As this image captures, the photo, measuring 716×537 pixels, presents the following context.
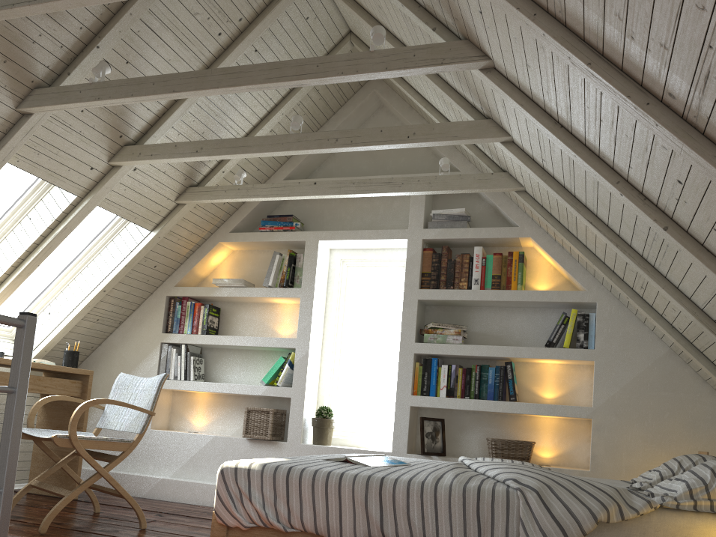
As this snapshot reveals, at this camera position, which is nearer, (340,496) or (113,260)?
(340,496)

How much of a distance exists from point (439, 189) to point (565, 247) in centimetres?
81

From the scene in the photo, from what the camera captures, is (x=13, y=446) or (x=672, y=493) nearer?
(x=13, y=446)

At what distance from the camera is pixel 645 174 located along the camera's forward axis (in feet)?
6.51

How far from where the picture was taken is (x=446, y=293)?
3.99m

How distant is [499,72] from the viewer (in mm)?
2389

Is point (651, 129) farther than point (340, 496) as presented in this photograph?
No

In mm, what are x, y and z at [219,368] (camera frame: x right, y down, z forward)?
(-982, 708, 4614)

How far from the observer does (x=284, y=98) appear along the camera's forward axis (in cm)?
413

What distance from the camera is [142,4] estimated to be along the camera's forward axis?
3.06 m

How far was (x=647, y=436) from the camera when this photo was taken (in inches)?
135

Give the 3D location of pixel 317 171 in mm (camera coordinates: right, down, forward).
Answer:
(-285, -666, 4730)

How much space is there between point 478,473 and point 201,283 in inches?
115

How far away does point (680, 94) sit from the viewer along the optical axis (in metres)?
1.48

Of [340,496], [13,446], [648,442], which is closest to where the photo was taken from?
[13,446]

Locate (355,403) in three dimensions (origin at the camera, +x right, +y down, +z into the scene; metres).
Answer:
(-0.02, 0.91, 4.39)

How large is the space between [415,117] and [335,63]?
6.10 ft

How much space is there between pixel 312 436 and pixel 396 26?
2498 millimetres

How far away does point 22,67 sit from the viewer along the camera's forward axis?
2953 mm

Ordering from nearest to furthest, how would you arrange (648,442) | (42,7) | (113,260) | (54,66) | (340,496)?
(340,496)
(42,7)
(54,66)
(648,442)
(113,260)

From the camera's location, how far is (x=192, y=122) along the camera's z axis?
12.5 ft

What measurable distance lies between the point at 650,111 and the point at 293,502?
58.9 inches

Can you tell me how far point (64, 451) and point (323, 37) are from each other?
2.97 meters
